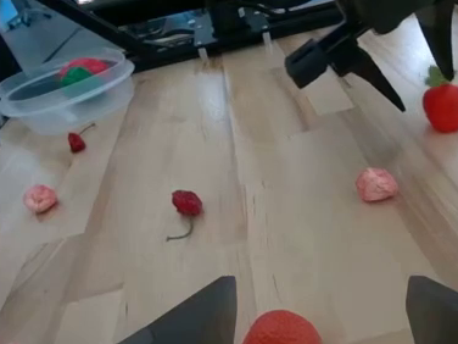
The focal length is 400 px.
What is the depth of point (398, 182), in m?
0.311
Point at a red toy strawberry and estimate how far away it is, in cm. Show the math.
Pixel: (446, 95)
Endpoints: (439, 130), (449, 81)
Apparent span = sqrt((449 - 439)^2 + (130 - 81)^2) = 50 px
Physical span ≈ 4.1 cm
Depth = focal length * physical span / apparent span = 400 * 4.1 / 50 = 32.8 cm
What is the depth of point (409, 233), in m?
0.267
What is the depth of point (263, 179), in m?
0.348
